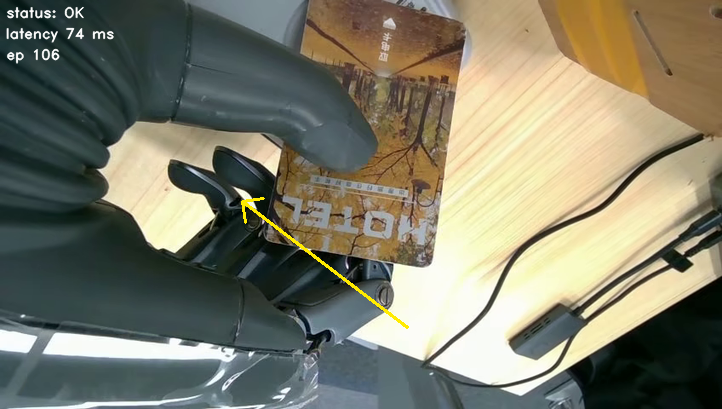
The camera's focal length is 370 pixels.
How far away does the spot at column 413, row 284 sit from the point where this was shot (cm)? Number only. 26.7
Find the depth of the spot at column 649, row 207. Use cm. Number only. 27.9
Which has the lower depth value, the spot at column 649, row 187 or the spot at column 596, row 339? spot at column 649, row 187
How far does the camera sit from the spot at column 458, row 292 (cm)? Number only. 28.7
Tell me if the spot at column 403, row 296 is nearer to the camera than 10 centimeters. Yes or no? no
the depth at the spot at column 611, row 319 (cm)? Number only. 38.1
